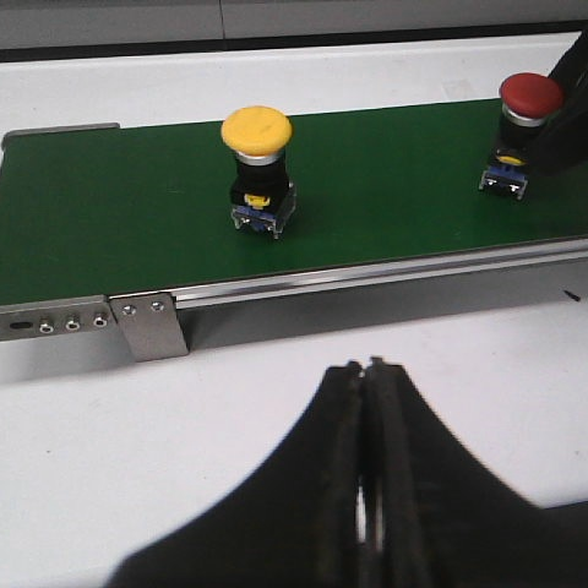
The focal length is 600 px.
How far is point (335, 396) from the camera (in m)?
0.104
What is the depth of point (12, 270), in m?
0.349
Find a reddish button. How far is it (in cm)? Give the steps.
Position in the image: (529, 94)
Endpoints: (501, 95), (562, 95)
Size in the image = 562 - 501 = 61 px
Real size: about 3.7 cm
Depth = focal length * real size / size in the image = 600 * 3.7 / 61 = 36.4 cm
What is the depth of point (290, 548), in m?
0.060
